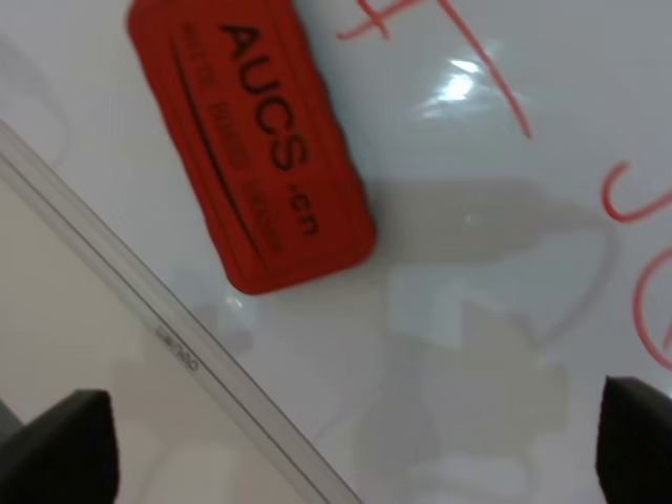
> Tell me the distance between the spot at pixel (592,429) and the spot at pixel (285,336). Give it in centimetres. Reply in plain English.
Just about 12.6 centimetres.
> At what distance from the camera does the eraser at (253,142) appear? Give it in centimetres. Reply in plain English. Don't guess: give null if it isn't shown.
It's 22.3 centimetres away.
